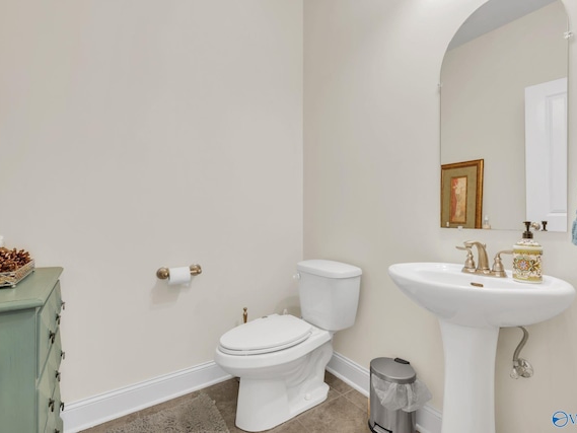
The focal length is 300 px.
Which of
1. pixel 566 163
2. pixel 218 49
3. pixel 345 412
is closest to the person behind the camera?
pixel 566 163

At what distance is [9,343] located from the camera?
854mm

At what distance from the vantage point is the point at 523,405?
1140mm

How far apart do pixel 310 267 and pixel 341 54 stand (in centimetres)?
139

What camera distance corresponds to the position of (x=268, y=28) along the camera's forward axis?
83.0 inches

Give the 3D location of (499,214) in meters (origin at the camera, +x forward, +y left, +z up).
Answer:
(1.22, -0.87, 0.01)

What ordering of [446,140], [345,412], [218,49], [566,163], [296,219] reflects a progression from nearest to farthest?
1. [566,163]
2. [446,140]
3. [345,412]
4. [218,49]
5. [296,219]

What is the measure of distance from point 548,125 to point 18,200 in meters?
2.25

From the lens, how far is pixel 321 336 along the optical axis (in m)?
1.65

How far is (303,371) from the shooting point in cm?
169

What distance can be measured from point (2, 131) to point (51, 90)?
0.29m

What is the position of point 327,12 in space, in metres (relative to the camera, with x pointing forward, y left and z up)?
(2.04, -0.27, 1.40)

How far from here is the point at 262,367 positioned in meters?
1.38

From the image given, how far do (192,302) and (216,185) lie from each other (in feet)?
2.46

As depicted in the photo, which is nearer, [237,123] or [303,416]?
[303,416]

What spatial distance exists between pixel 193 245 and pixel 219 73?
1.11 meters

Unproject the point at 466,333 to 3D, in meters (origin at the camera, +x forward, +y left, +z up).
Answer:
(1.07, -0.65, -0.42)

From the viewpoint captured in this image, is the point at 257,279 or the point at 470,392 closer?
the point at 470,392

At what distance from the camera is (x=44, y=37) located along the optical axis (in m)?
1.44

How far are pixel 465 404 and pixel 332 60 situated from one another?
6.57 feet

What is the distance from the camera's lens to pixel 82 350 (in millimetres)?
1525

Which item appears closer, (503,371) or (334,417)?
(503,371)

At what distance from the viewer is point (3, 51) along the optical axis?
1360 millimetres
